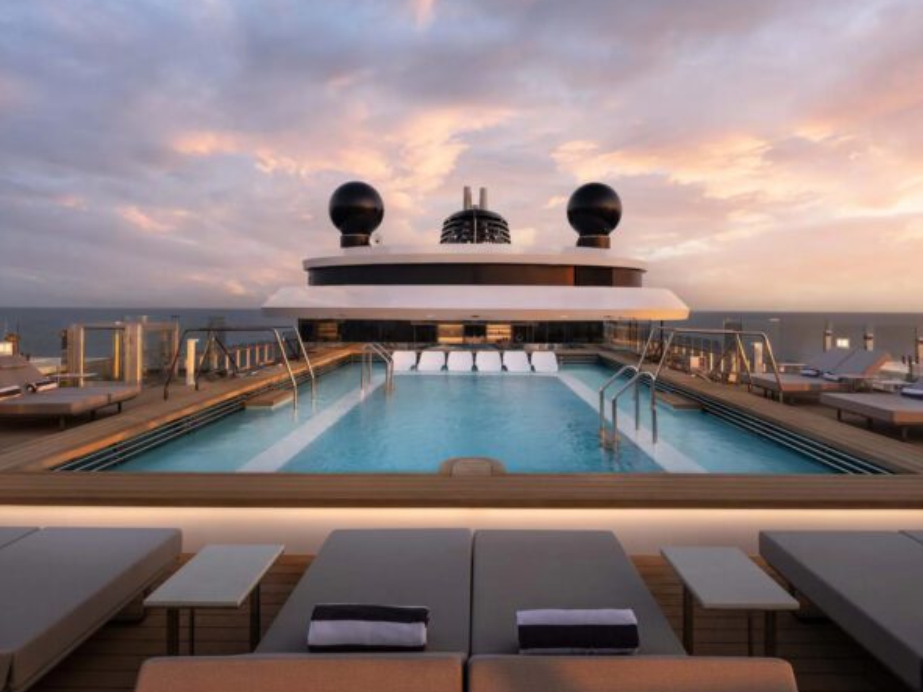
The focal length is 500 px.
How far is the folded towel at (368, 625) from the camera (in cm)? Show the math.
Opposite edges: (307, 628), (428, 627)
Physical size ≈ 39.7 cm
Apparent size = √((428 − 307)² + (628 − 627)²) = 121 px
Depth = focal length × physical size ÷ apparent size = 500 × 39.7 ÷ 121 = 164.0 cm
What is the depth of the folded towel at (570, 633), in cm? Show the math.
Opposite edges: (516, 630), (638, 630)
Physical size ≈ 39.7 cm
Apparent size = 638 − 516 = 122 px
Depth = focal length × physical size ÷ apparent size = 500 × 39.7 ÷ 122 = 162.7 cm
